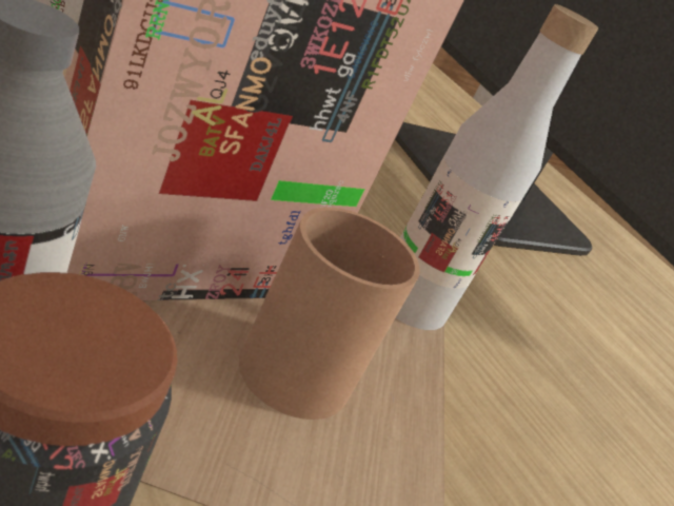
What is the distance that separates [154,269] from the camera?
431 mm

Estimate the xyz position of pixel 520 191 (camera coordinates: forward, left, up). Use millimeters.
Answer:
(482, -120, 40)

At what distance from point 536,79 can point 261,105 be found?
175 millimetres

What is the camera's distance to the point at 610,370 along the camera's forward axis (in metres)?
0.600

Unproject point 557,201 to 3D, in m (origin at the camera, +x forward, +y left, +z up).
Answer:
(0.874, -0.261, 0.061)

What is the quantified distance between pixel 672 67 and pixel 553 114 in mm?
131

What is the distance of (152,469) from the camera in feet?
1.154

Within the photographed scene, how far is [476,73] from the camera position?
2.734 ft

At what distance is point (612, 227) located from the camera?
0.882 meters

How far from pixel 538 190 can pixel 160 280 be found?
0.536m

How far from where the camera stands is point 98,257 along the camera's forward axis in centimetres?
40.7

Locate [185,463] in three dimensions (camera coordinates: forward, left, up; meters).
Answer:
(0.362, 0.072, -0.100)

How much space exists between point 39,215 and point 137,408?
3.45 inches

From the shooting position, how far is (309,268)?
1.231 feet

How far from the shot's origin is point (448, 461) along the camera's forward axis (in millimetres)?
436

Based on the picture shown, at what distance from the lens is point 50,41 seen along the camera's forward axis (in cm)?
26.2

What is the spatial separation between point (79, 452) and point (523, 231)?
0.566 metres
